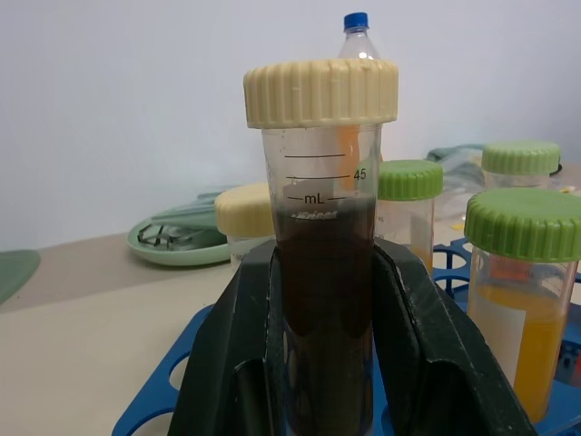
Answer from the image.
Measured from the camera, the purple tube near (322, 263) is 8.1 centimetres away.
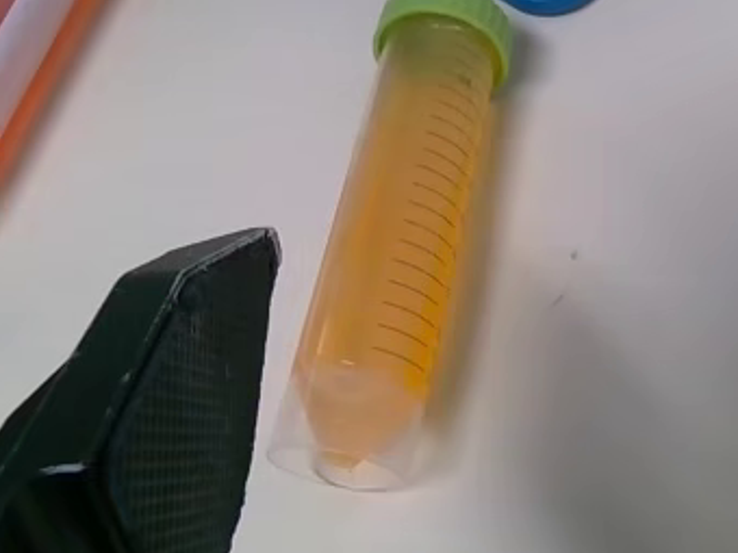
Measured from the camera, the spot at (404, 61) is 19.8 centimetres away.
